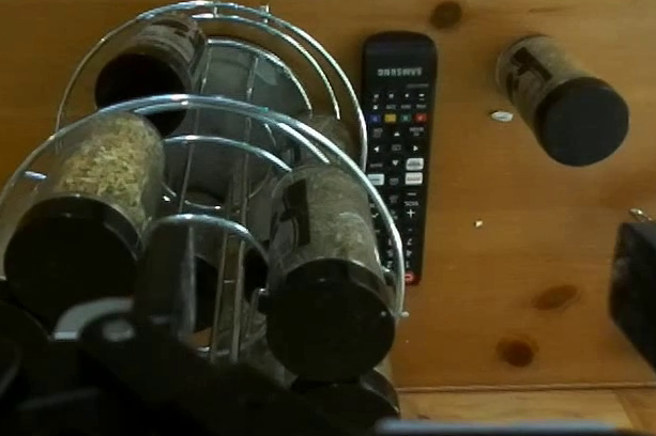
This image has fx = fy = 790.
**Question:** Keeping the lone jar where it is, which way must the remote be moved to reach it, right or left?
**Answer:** Right

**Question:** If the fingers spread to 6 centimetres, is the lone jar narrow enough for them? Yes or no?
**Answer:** Yes

